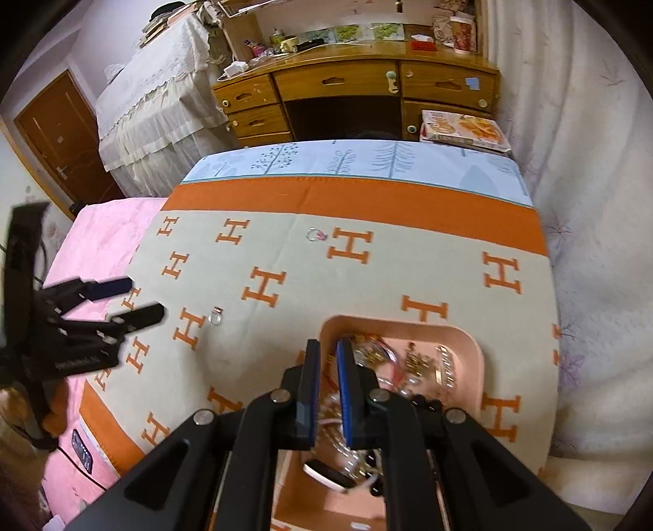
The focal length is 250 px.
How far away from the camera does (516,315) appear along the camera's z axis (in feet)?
0.641

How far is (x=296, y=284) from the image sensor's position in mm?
267

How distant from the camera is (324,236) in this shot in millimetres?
290

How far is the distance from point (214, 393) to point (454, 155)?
0.464 meters

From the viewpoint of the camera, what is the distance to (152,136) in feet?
3.344

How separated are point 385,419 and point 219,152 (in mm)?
1410

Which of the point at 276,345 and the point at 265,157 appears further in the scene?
the point at 265,157

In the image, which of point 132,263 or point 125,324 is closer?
point 125,324

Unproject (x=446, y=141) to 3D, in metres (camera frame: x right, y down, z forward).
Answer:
(0.309, -0.363, 0.519)

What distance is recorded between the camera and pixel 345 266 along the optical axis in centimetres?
26.5

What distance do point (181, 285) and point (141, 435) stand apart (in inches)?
8.70

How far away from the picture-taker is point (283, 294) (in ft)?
0.868

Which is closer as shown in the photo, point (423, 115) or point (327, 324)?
point (327, 324)

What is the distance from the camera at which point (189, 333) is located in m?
0.267

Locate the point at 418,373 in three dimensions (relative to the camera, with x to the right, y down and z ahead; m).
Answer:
(0.079, 0.079, 0.195)

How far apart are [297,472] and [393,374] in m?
0.117

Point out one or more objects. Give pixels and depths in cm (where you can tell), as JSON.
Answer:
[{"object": "white curtain", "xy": [592, 204]}, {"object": "black bead bracelet", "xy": [425, 402]}, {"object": "wooden desk", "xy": [347, 90], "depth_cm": 72.5}, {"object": "pink tray", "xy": [474, 347], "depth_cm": 15.8}, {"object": "pink stone", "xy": [315, 235], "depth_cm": 29.4}]

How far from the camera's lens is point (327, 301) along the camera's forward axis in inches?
9.84
